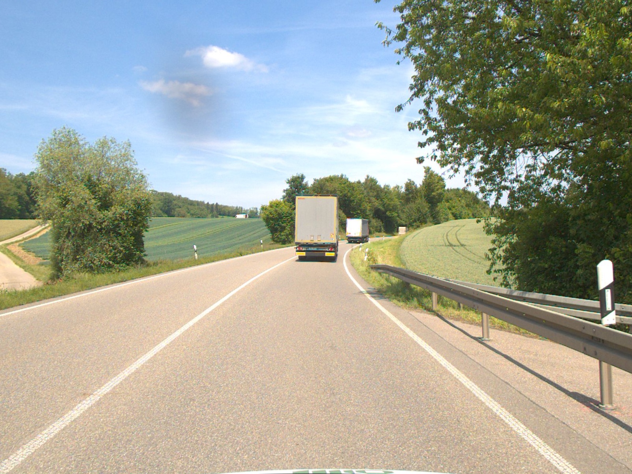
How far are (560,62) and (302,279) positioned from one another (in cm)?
1382

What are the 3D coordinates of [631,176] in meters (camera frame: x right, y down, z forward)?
(5.87, -1.07, 11.93)

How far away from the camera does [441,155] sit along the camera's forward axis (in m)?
18.8

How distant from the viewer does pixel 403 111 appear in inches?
620

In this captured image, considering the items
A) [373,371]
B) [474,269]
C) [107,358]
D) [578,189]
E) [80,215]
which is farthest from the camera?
[474,269]

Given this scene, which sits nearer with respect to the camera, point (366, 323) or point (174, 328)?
point (174, 328)

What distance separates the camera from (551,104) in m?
11.0

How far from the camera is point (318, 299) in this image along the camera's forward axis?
51.9ft

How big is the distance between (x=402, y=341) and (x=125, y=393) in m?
4.56

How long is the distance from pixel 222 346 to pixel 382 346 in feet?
7.32

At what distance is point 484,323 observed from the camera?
1182 cm

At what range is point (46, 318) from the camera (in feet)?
38.3

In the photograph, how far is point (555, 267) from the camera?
1417cm

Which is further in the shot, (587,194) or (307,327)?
(587,194)

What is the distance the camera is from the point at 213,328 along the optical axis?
1058cm

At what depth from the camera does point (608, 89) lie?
35.8 ft

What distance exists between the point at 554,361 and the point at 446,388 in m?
2.46

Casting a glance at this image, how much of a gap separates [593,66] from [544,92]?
918mm

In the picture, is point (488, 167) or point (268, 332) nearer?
point (268, 332)

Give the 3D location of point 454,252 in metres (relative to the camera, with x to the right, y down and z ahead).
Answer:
(16.22, 1.68, 74.82)

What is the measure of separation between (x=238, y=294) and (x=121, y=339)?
24.8 ft

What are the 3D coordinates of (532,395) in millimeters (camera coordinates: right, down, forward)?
(2125, 1483, 6286)

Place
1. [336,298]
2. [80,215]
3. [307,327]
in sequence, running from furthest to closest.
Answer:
[80,215] → [336,298] → [307,327]
